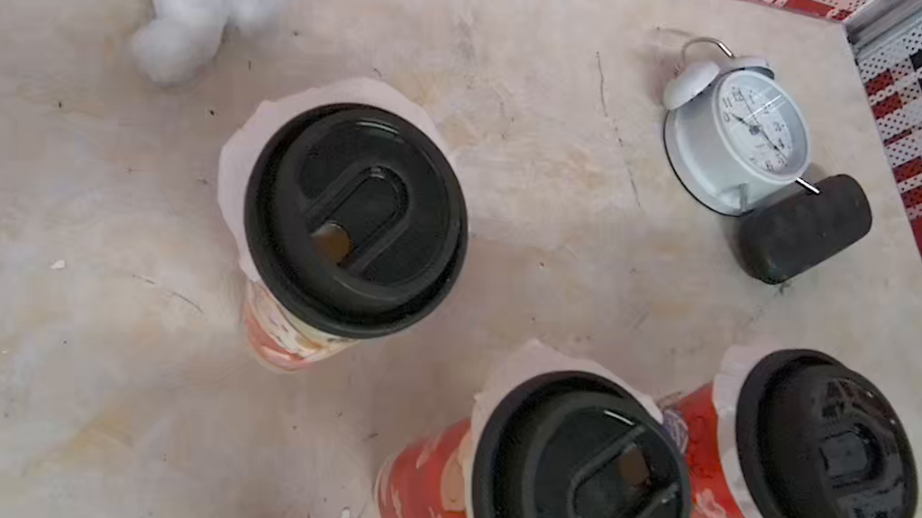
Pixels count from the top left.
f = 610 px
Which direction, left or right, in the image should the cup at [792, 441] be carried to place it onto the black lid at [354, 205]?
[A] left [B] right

A

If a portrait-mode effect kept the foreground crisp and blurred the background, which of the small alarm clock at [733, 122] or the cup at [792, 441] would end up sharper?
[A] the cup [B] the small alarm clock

A

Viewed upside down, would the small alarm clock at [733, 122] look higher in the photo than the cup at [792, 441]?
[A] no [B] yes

A

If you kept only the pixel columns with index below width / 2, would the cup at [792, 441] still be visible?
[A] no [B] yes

A

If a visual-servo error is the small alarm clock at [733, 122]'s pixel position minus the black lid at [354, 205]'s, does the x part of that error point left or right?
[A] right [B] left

A

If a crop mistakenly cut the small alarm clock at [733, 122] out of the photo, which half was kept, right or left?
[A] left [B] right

A

